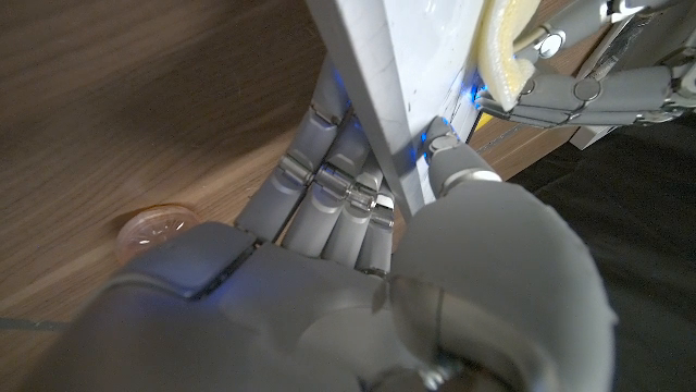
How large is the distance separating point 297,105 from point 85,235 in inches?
8.71

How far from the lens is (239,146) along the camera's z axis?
0.230 metres

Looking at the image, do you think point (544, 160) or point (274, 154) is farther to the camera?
point (544, 160)

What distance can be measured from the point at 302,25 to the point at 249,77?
0.056 meters

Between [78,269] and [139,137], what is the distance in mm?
162

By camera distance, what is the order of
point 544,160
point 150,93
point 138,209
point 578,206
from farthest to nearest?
point 544,160 > point 578,206 > point 138,209 > point 150,93

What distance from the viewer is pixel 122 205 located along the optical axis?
215 mm

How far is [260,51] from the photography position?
0.183m

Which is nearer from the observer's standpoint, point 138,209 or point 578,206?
point 138,209

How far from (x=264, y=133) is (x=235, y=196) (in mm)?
82

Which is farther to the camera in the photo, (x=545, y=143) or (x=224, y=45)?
(x=545, y=143)

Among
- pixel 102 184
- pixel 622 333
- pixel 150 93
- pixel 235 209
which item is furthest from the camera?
pixel 622 333

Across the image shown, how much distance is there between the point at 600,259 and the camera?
0.603 metres

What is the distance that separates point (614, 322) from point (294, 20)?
81.3cm

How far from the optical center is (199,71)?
0.570 ft

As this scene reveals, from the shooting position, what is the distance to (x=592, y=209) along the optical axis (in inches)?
25.98

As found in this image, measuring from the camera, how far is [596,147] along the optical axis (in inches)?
29.01

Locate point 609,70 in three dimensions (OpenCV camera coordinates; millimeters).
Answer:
(448, -216, 421)

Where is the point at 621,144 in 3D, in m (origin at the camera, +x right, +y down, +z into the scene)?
(0.805, -0.166, 0.723)

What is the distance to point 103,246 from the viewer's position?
235 millimetres

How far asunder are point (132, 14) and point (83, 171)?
0.386 feet

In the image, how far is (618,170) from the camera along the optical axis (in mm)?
690

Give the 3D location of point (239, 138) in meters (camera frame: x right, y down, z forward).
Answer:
(-0.105, -0.057, 0.225)
